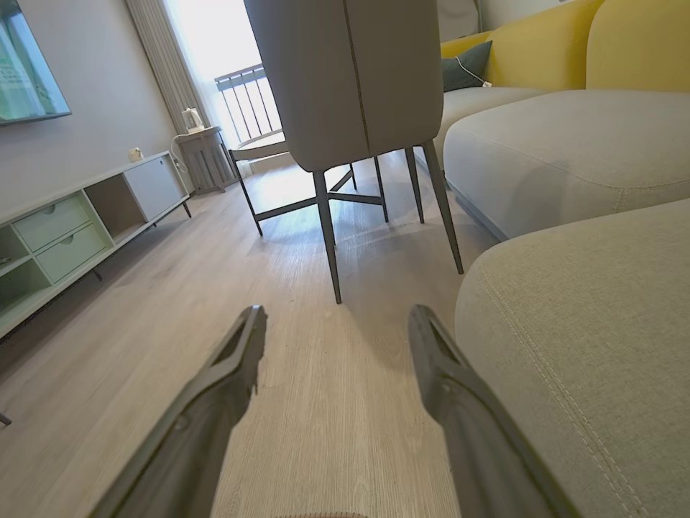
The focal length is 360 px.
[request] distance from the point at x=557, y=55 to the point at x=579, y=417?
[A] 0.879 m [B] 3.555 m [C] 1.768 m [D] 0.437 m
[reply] [C]
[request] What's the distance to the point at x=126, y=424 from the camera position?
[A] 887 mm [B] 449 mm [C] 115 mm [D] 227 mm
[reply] [A]
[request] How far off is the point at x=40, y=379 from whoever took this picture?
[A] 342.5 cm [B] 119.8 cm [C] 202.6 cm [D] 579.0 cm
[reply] [B]
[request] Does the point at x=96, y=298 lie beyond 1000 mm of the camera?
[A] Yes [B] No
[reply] [A]
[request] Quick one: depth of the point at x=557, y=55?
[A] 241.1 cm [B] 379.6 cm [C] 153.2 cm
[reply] [C]
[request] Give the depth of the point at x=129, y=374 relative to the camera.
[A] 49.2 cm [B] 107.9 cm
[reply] [B]
